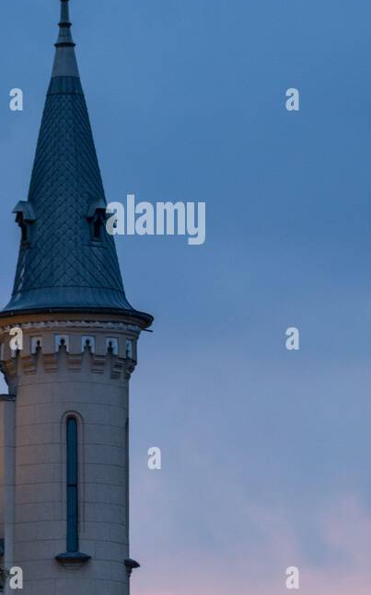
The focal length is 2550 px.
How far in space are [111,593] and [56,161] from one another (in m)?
9.06

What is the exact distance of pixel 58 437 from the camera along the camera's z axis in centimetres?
5136

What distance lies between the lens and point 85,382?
2032 inches

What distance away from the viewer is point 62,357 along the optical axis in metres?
51.5

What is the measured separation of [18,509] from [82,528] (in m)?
1.37

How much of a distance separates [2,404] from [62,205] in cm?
434

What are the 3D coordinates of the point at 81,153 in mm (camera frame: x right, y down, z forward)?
(-2169, -3013, 53036)

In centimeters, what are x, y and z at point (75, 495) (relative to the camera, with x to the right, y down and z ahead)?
(-223, 399, 5132)

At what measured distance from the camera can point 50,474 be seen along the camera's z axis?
51243 millimetres

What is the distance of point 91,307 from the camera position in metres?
51.4

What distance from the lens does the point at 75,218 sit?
52.5 meters

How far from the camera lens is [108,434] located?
51.6 metres

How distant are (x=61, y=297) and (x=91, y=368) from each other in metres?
1.57

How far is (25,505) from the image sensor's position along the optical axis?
51.2 meters

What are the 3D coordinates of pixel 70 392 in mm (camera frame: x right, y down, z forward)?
(-2326, 1917, 51476)

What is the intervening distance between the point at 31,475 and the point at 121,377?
2776 mm

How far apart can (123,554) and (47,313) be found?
5102 mm

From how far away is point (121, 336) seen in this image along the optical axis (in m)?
51.9
